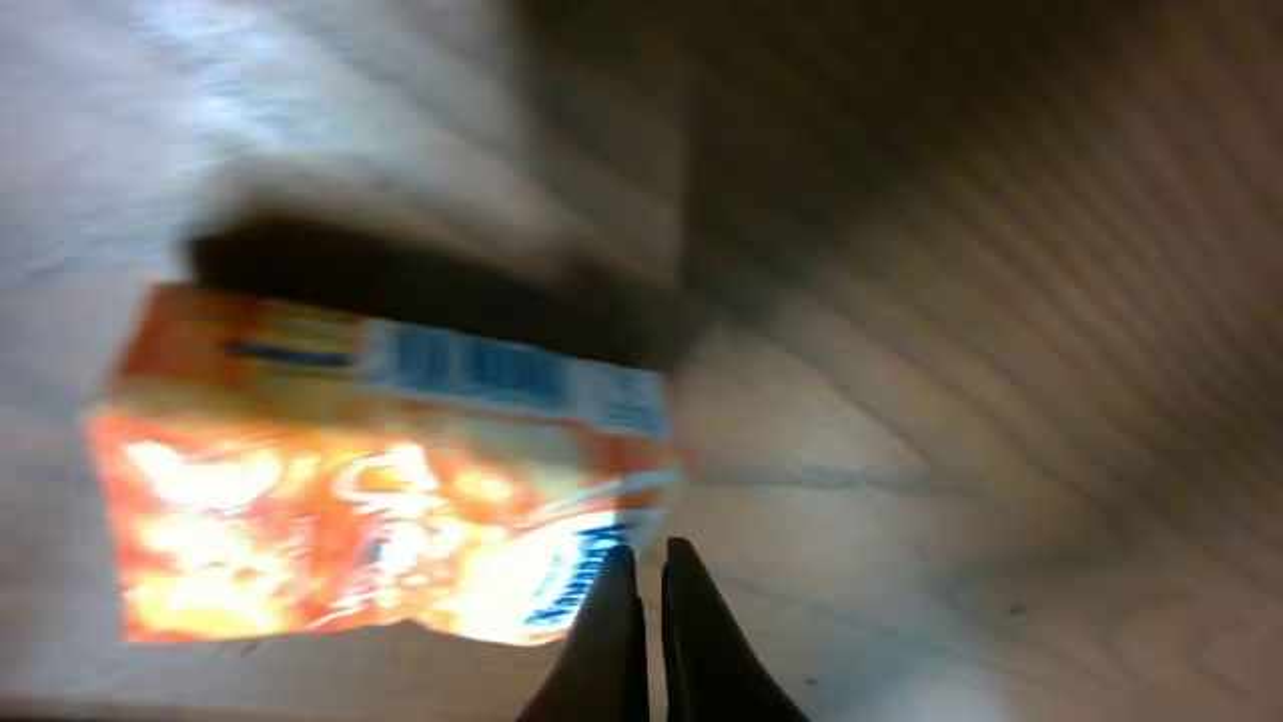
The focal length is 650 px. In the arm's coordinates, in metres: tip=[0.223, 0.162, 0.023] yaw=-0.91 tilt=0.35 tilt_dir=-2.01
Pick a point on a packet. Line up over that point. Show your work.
Packet: at (371, 470)
Spot straight below the gripper: (604, 413)
Gap right in the picture ~ -0.031 m
Gap up in the picture ~ 0.025 m, ignoring height (the point only appears below the landing spot because of the viewpoint)
Picture right, in the arm's axes = (cos(yaw), sin(yaw)) = (cos(-0.91), sin(-0.91)) = (0.614, -0.790)
Picture up, in the arm's axes = (-sin(yaw), cos(yaw)) = (0.790, 0.614)
Move = gap right * picture right + gap up * picture up = -0.031 * (0.614, -0.790) + 0.025 * (0.790, 0.614) = (0.001, 0.040) m
New position = tip + move = (0.223, 0.162) + (0.001, 0.040) = (0.224, 0.202) m
Distance to move = sqrt(0.001**2 + 0.040**2) = 0.040 m
Lined up to begin with (within 0.02 m)? 0.040 >= 0.02, so no
